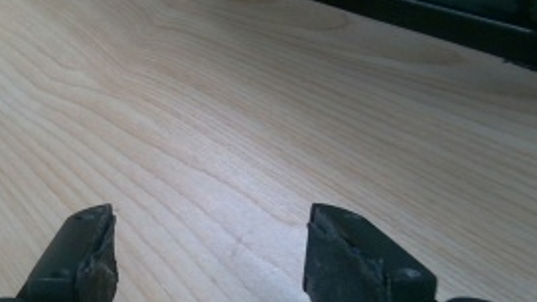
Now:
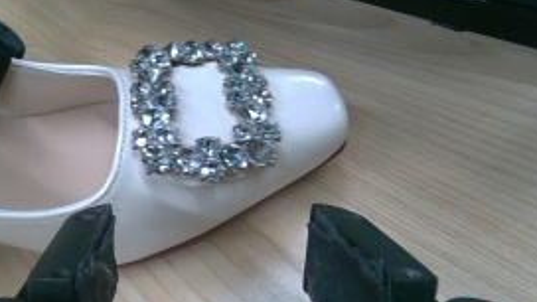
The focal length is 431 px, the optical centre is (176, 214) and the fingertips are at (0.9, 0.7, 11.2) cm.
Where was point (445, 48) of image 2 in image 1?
[520, 89]
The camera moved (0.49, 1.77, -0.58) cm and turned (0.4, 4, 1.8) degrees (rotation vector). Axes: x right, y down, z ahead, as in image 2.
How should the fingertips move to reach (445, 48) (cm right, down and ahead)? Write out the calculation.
Match in image 1: (520, 89)
Lens distortion: small
Corrected for the turn = (520, 89) rotated by (-0.4, -4, -1.8) degrees = (469, 89)
Parallax in y = 89 - 48 = 41 px
Pixels from centre = 89 - 214 = -125 px
Depth = (focal length * move down - pixels from centre * move ahead) / parallax = (431 * 1.77 - (-125) * (-0.58)) / 41 = (762.87 - 72.5) / 41 = 690.37 / 41 = 16.8 cm
Right of the camera ≈ 10.6 cm
Down from the camera ≈ -6.6 cm
From the fingertips = (right, down, depth) - fingertips = (10.6, -6.6, 16.8) - (0.9, 0.7, 11.2) = (9.7, -7.3, 5.6) cm
Is that point where the fingertips would close? no
